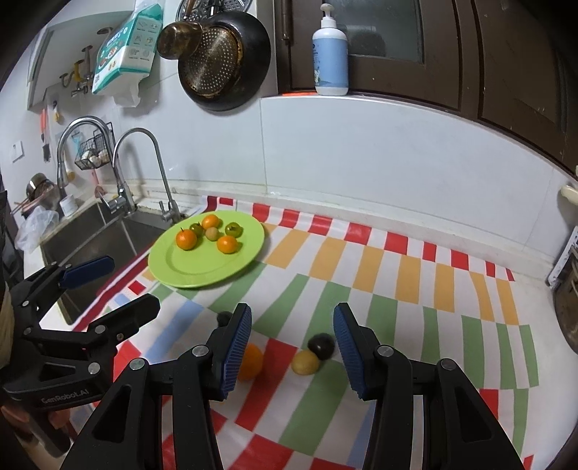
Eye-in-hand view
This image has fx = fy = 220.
> Between the surface at column 481, row 231 and the small yellow round fruit at column 305, row 362, what's closest to the camera? Answer in JSON.
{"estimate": "small yellow round fruit at column 305, row 362"}
> Tell which is farther away: the surface at column 302, row 343 or the surface at column 331, row 110. Answer in JSON.
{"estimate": "surface at column 331, row 110"}
> What is the depth value of the surface at column 217, row 98 in cm? Answer in JSON.
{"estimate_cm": 34}
> closer to camera: the surface at column 238, row 425 or the surface at column 426, row 375? Answer in JSON.
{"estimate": "surface at column 426, row 375"}
> In three-dimensional space, how far apart are the small yellow round fruit at column 305, row 362 and the surface at column 331, row 110 in cm? Answer in JSON.
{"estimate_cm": 37}
> Find the distance between the surface at column 322, row 410 and the camera. (in cm) Answer in JSON.
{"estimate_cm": 18}
